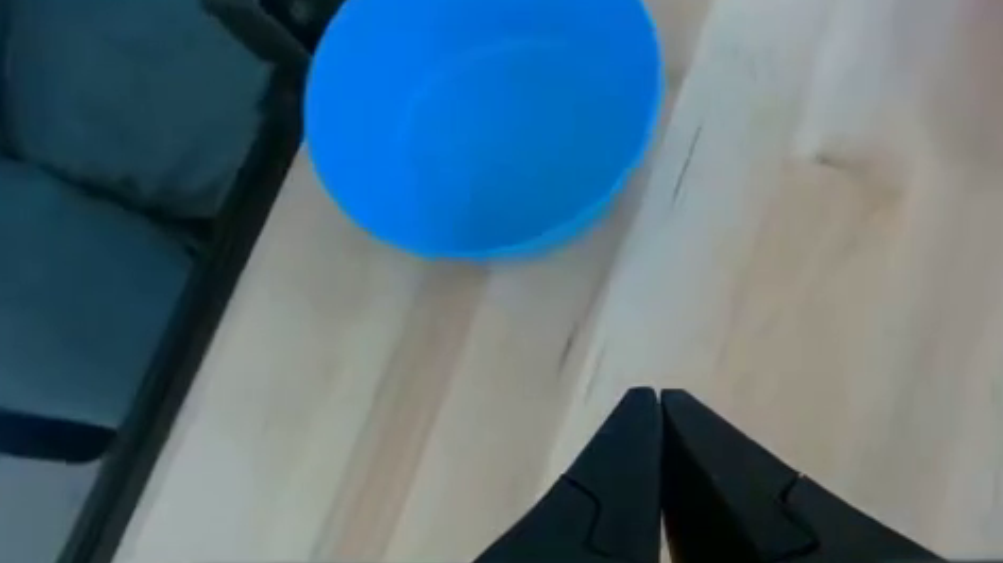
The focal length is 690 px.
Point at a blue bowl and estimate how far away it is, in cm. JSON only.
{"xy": [485, 77], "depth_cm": 27.1}
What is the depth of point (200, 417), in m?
0.255
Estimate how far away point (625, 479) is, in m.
0.074
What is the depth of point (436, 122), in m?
0.269
